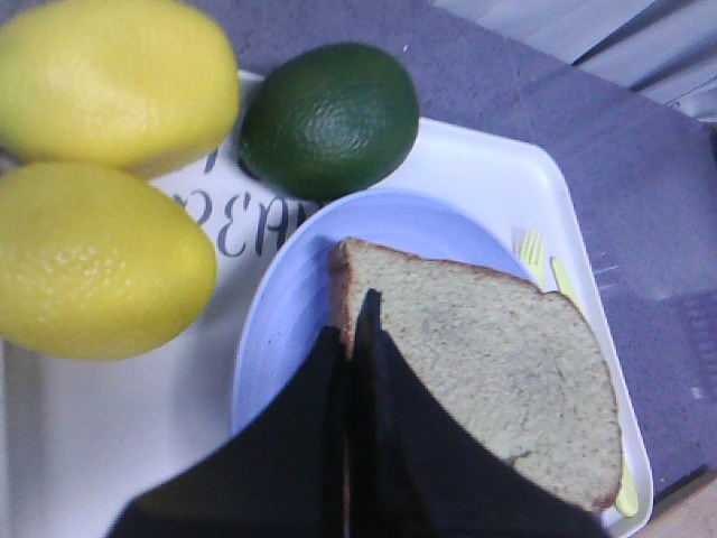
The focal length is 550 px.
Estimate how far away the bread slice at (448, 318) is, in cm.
26.0
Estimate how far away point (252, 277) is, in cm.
24.8
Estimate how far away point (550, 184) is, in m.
0.434
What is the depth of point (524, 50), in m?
0.501
